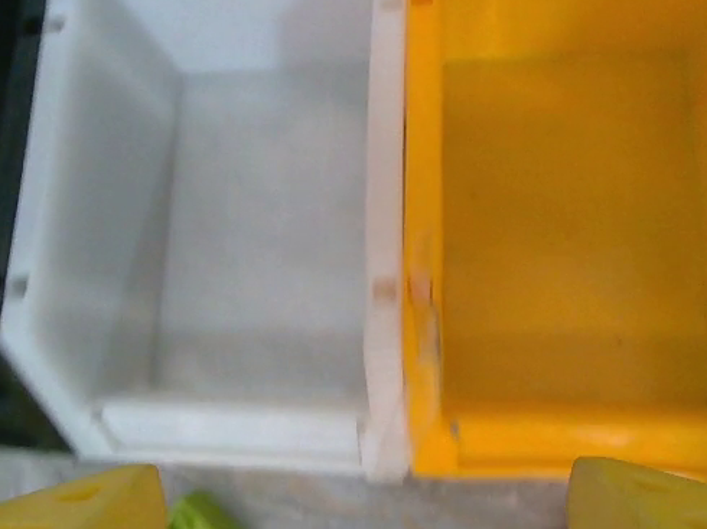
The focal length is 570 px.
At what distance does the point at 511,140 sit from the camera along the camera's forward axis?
0.768 ft

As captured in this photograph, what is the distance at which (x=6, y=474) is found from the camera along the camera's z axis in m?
0.244

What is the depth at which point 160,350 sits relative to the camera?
9.46 inches

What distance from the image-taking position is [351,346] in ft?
0.753

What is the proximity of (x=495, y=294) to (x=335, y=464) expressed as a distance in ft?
0.295

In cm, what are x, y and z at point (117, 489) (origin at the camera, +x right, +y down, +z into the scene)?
(-3.4, 3.2, 8.0)

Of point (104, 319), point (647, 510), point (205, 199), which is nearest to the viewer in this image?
point (647, 510)

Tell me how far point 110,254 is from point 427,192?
0.124 metres

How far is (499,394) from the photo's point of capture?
0.216m

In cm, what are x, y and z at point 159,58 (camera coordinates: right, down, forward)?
(-8.3, -8.8, 24.3)

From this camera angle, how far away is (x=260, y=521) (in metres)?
0.223

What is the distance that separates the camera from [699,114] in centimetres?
21.8

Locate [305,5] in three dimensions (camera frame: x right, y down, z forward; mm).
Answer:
(-18, -97, 212)

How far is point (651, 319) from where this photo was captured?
212 mm

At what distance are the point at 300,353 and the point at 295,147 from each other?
90 mm

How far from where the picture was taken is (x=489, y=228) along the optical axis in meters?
0.228

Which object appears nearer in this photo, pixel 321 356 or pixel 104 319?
pixel 104 319

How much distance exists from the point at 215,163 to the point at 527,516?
0.195m

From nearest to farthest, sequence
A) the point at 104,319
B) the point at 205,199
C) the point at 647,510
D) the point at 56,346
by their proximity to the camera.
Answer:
the point at 647,510, the point at 56,346, the point at 104,319, the point at 205,199

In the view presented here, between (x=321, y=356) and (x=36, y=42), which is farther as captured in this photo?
(x=321, y=356)

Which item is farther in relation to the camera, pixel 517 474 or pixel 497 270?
pixel 497 270

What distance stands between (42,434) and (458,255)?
169mm

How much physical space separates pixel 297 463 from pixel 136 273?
99 mm
